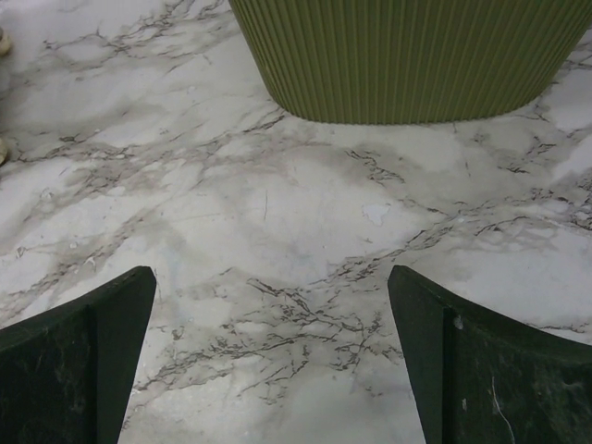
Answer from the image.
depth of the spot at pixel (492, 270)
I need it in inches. 8.6 in
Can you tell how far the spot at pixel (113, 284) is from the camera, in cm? 12.4 cm
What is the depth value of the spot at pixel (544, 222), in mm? 225 mm
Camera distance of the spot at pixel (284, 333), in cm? 22.3 cm
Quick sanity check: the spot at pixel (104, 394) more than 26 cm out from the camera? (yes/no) No
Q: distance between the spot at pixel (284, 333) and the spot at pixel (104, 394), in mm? 126 mm
